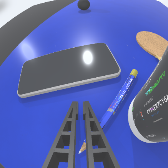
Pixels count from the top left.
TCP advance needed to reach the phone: 4 centimetres.
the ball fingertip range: 32 centimetres.
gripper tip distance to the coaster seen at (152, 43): 18 centimetres.
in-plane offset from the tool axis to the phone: Left by 2 centimetres / up by 2 centimetres.
